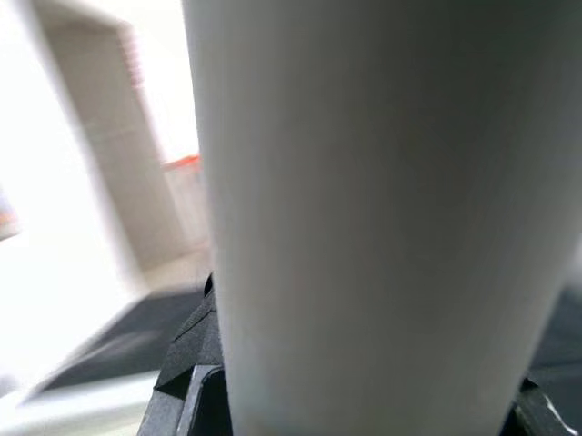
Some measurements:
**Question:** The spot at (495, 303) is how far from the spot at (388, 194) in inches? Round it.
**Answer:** Somewhere around 1 in.

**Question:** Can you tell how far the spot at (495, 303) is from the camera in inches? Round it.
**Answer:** Estimated at 2 in.

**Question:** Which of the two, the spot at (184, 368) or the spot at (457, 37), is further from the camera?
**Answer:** The spot at (184, 368) is deeper.

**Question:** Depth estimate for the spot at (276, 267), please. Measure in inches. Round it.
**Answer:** Its depth is about 2 in.

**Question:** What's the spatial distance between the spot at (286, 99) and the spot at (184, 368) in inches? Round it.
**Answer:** 2 in or so.

